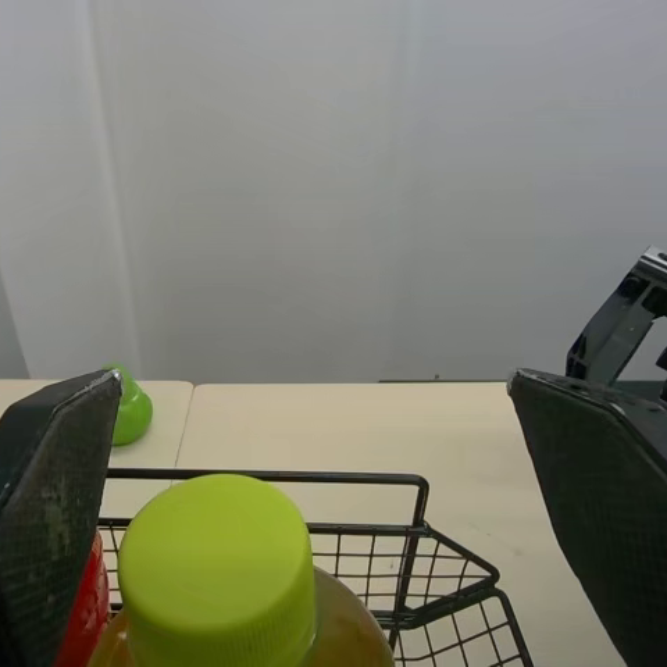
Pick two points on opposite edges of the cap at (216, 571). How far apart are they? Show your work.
Actual span ≈ 2.7 cm
Endpoints: (118, 571), (313, 571)
Span in pixels = 313 − 118 = 195 px
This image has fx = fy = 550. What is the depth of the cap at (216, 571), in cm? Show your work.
Distance = focal length × actual span ÷ span in pixels = 550 × 2.7 ÷ 195 = 7.6 cm
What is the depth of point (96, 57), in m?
0.76
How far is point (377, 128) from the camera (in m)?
0.79
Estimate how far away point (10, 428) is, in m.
0.07
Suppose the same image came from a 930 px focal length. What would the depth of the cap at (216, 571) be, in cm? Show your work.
Distance = focal length × actual span ÷ span in pixels = 930 × 2.7 ÷ 195 = 12.9 cm
